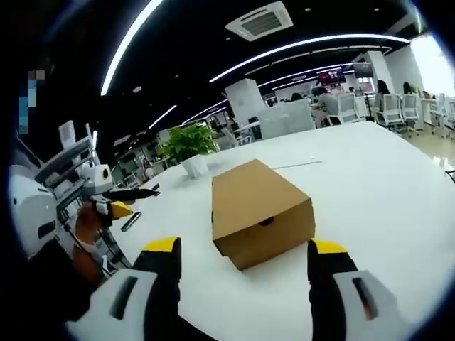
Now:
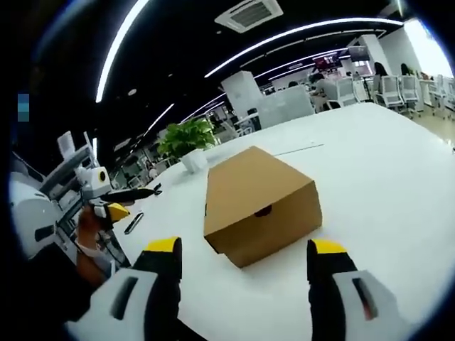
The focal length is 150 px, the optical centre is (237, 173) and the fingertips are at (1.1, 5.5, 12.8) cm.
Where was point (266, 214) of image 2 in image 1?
[268, 223]
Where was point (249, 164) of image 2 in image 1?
[252, 176]
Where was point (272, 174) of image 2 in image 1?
[274, 189]
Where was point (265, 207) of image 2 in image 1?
[268, 218]
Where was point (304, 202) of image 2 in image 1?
[301, 216]
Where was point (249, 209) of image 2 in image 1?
[253, 219]
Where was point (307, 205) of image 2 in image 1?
[303, 219]
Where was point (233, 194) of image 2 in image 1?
[238, 204]
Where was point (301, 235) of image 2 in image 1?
[297, 244]
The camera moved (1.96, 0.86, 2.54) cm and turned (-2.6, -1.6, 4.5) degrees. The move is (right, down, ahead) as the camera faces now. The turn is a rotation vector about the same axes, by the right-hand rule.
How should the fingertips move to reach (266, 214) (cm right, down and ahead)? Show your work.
Same point in image 1: (268, 223)
Lens distortion: too large to triangulate
Depth: about 17.6 cm
Right of the camera: about 3.5 cm
Down from the camera: about 5.0 cm
From the fingertips = (right, down, depth) - fingertips = (3.5, 5.0, 17.6) - (1.1, 5.5, 12.8) = (2.4, -0.5, 4.8) cm
Would the fingertips close on that exact spot? no
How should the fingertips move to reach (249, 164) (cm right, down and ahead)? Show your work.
Same point in image 1: (252, 176)
Lens distortion: small
Without the rotation = (252, 176) rotated by (2.6, 1.6, -4.5) degrees = (256, 168)
Parallax in x = 256 - 249 = 7 px, too small to triangulate
Depth: about 32.9 cm
Right of the camera = (x - centre x) * depth / focal length = (249 - 237) * 32.9 / 150 = 2.6 cm
Down from the camera = (y - centre y) * depth / focal length = (164 - 173) * 32.9 / 150 = -2.0 cm
From the fingertips = (right, down, depth) - fingertips = (2.6, -2.0, 32.9) - (1.1, 5.5, 12.8) = (1.5, -7.5, 20.1) cm
Would the fingertips close on that exact spot? no
